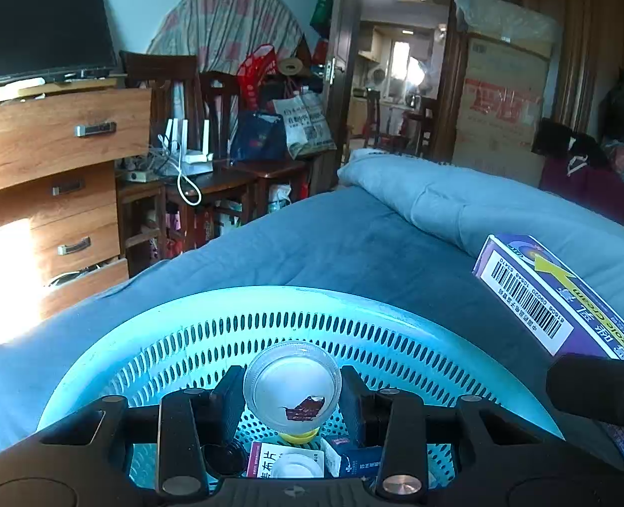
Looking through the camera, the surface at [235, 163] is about 1.8 metres away.
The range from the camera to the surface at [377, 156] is 1.2 metres.
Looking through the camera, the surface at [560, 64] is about 1.5 metres away.
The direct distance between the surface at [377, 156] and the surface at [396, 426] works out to 1.2 metres.
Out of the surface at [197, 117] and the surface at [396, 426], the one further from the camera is the surface at [197, 117].
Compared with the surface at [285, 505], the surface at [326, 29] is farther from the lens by 2.3 metres.
